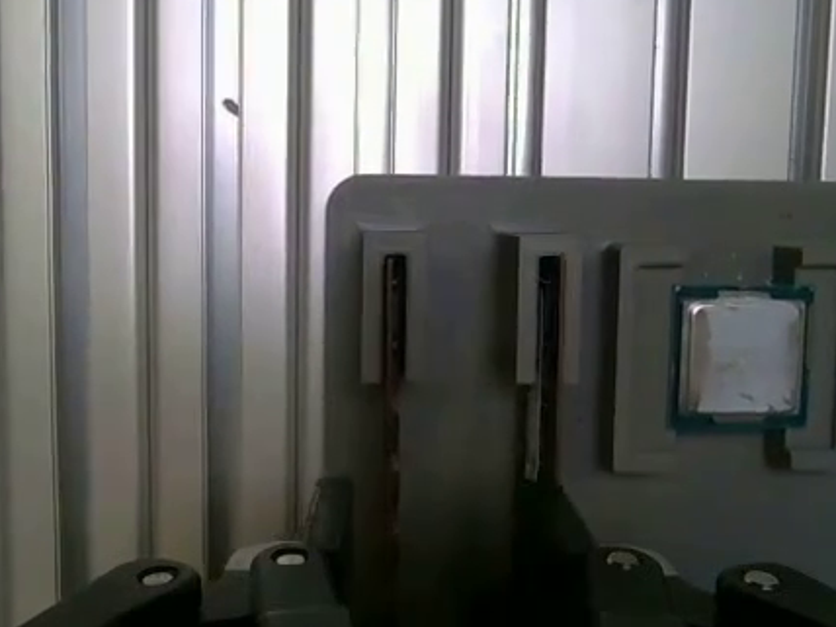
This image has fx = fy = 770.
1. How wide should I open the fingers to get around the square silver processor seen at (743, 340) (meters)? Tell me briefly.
To fit around the square silver processor seen at (743, 340), the fingers should spread 0.032 m.
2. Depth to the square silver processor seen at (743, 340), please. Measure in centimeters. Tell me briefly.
In camera coordinates, the square silver processor seen at (743, 340) has a depth of 19.3 cm.
